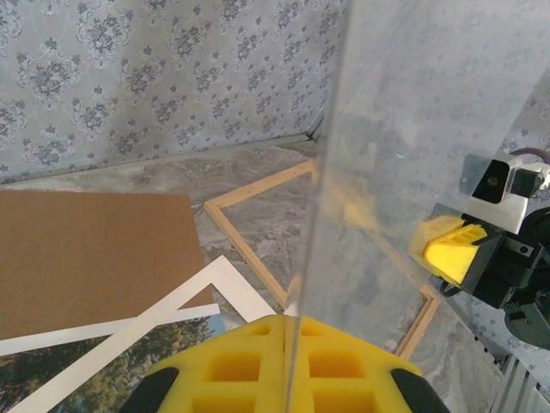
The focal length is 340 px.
[request] Which sits in front relative to the camera, the point at (x=104, y=21) or the point at (x=147, y=145)?
[reply] The point at (x=104, y=21).
[request] Which sits in front relative to the camera, the point at (x=484, y=369) or the point at (x=533, y=318)?
[reply] The point at (x=533, y=318).
[request] Which sits in front relative to the camera, the point at (x=502, y=257) or the point at (x=212, y=220)?
[reply] The point at (x=502, y=257).
[request] Depth of the point at (x=28, y=327) from the viewer?
[reply] 383 millimeters.
[request] If you stretched a string from the point at (x=147, y=145) straight to the point at (x=484, y=369), how long would it be?
[reply] 806 millimeters.
[request] Judging from the image, how far is the point at (x=104, y=21) from the point at (x=212, y=220)?
[reply] 332 millimeters.
